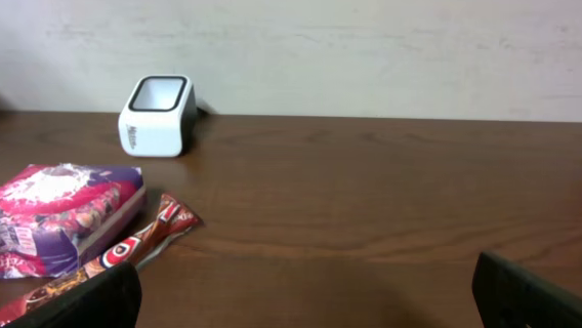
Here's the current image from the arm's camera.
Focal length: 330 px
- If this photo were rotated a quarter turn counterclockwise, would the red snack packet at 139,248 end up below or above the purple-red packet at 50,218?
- above
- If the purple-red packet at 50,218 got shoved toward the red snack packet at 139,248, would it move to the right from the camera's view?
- yes
